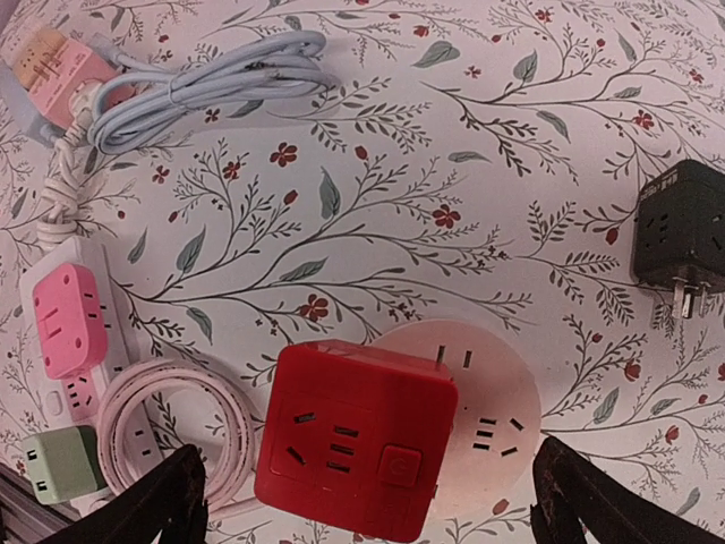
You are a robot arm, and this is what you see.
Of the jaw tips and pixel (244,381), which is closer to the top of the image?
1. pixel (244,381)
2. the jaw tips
1.

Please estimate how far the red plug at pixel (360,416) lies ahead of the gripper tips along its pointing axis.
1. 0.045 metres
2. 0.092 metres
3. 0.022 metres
3.

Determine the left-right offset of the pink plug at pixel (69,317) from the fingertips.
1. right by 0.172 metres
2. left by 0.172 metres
2.

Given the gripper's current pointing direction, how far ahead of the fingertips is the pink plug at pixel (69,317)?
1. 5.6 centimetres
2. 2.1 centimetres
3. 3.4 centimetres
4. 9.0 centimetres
4.

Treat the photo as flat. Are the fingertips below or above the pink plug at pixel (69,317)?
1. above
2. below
2.

